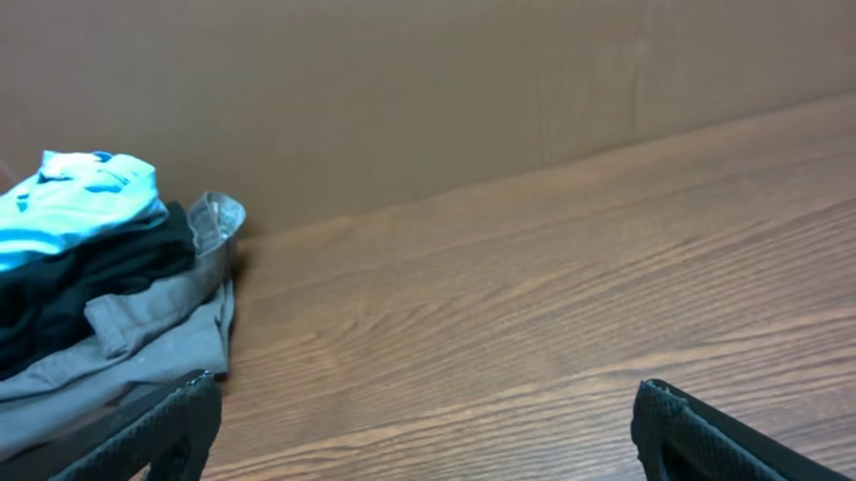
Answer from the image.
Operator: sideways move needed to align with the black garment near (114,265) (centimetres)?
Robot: 26.4 cm to the left.
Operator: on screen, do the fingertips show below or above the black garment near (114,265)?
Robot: Below.
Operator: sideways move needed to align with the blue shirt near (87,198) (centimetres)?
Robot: 28.3 cm to the left.
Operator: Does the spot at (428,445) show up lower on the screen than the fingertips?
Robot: Yes.
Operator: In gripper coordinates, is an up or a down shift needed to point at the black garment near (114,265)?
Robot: Down.
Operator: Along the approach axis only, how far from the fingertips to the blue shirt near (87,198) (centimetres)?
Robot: 26.3 cm.
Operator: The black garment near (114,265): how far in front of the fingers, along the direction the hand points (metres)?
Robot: 0.243 m.
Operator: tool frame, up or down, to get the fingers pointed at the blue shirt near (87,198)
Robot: Down.
